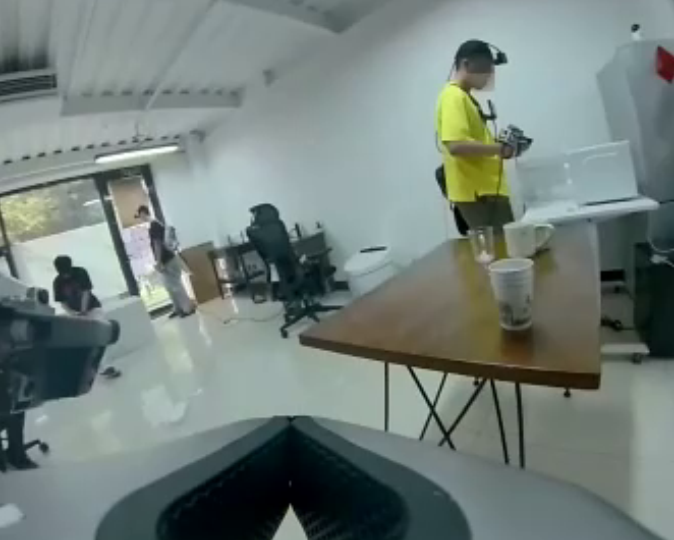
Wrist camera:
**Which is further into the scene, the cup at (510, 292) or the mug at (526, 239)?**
mug

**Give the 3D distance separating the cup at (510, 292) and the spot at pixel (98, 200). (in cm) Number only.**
532

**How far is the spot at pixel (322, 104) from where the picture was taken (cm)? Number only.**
310

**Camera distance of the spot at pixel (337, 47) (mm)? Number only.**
2771

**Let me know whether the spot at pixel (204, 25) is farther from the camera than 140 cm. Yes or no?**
Yes.

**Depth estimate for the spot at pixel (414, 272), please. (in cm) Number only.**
103

